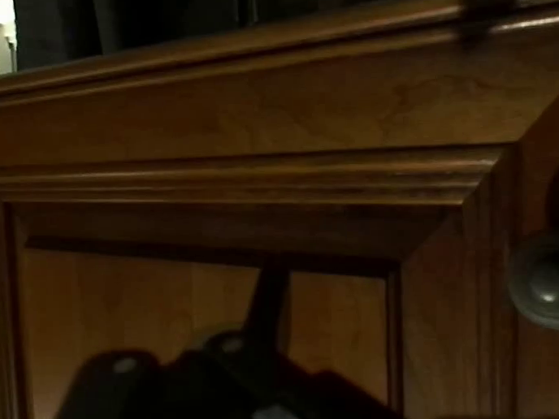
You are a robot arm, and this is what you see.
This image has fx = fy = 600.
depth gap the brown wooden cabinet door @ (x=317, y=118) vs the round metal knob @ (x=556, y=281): 7.5 centimetres.
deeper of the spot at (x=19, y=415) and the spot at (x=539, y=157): The spot at (x=19, y=415).
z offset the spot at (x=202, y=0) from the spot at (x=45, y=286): 41.1 centimetres.
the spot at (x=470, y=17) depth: 19.2 centimetres.
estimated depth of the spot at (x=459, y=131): 19.8 centimetres.
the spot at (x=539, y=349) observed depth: 18.5 centimetres.
